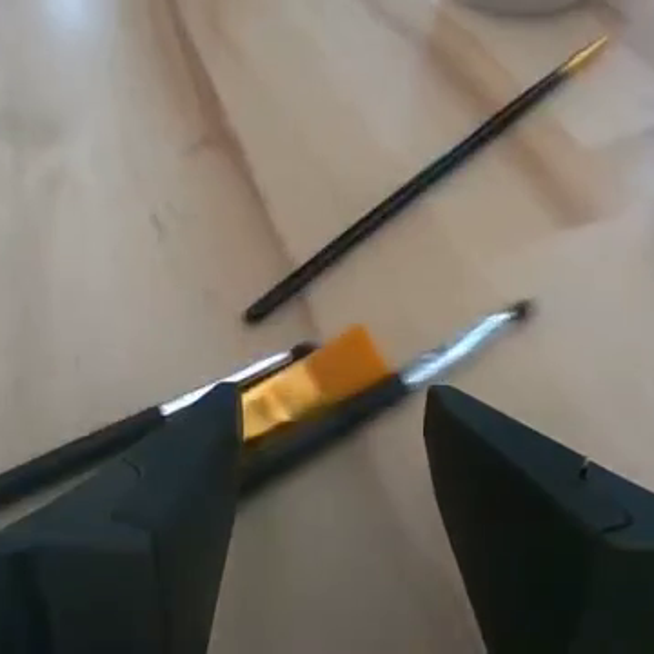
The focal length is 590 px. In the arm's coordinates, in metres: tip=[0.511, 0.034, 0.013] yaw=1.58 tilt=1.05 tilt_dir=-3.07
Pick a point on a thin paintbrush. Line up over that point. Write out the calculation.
Thin paintbrush: pixel (524, 102)
Going straight down, the gripper lands at: (346, 470)
Offset right in the image ≈ 0.062 m
Offset up in the image ≈ 0.115 m
Image right, in the arm's axes = (cos(yaw), sin(yaw)) = (cos(1.58), sin(1.58)) = (-0.009, 1.000)
Image up, in the arm's axes = (-sin(yaw), cos(yaw)) = (-1.000, -0.009)
Move = offset right × image right + offset up × image up = 0.062 × (-0.009, 1.000) + 0.115 × (-1.000, -0.009) = (-0.116, 0.061) m
Target = tip + move = (0.511, 0.034) + (-0.116, 0.061) = (0.395, 0.095) m
Distance to move = √((-0.116)² + 0.061²) = 0.131 m
Lined up already (within 0.02 m)? 0.131 ≥ 0.02, so no
